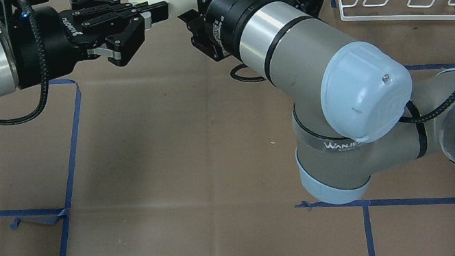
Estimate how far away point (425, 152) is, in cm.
48.2
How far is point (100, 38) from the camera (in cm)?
49.1
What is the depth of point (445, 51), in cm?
87.8
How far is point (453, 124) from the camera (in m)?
0.443
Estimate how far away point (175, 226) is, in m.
0.774
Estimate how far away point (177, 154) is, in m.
0.829
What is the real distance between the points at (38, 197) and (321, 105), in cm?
57.4
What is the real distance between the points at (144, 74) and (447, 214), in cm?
56.0
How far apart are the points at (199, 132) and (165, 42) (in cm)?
19.2
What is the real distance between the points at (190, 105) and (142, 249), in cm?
25.7
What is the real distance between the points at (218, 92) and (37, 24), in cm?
45.4
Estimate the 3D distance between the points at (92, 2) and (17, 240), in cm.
45.5
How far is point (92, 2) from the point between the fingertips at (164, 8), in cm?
8.2
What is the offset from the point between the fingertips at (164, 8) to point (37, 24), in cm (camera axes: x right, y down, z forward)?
-11.6, 3.0, -9.7
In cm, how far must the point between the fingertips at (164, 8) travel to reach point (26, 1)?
19.0
